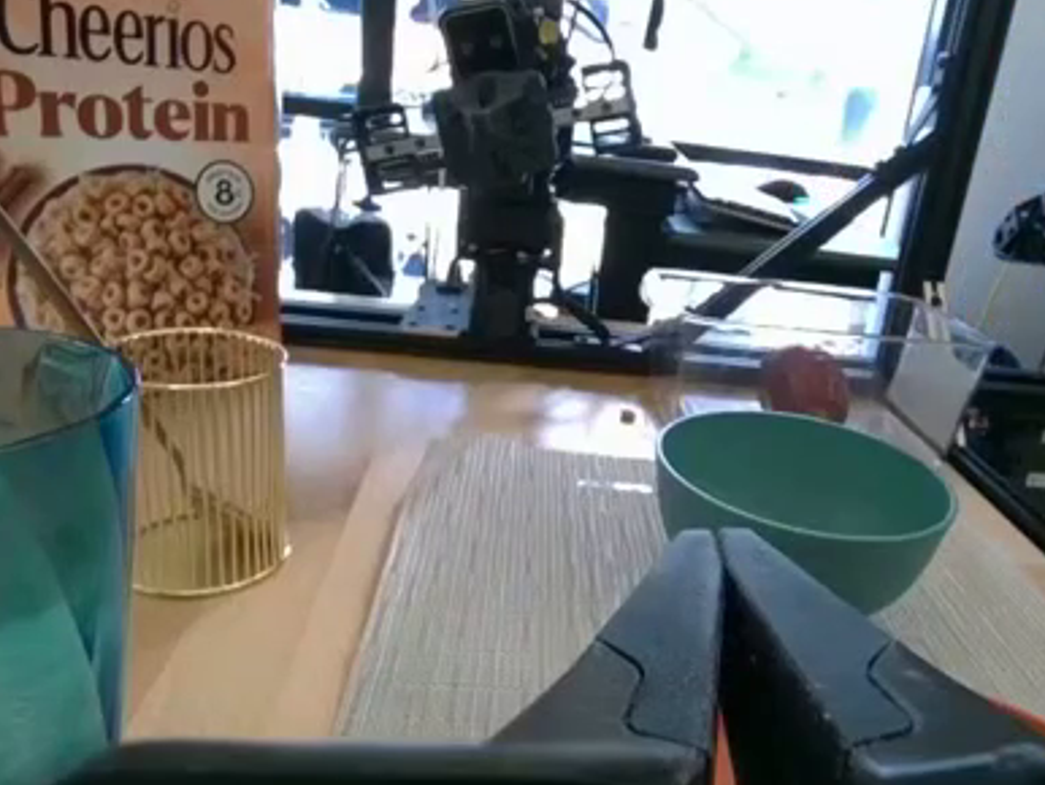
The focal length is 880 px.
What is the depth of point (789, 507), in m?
0.516
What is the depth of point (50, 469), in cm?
18.8
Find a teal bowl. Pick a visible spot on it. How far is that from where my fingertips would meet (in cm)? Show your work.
Where the fingertips would meet: pixel (709, 563), depth ≈ 11.0 cm
Teal bowl: pixel (786, 477), depth ≈ 51.9 cm
Ahead = object depth - fingertip depth = 51.9 - 11.0 = 40.9 cm
Right of the fingertips ≈ 8.4 cm
Down from the fingertips ≈ 2.1 cm
Distance = sqrt(ahead^2 + right^2 + down^2) = sqrt(40.9^2 + 8.4^2 + 2.1^2) = 41.8 cm
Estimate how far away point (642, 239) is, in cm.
114.7
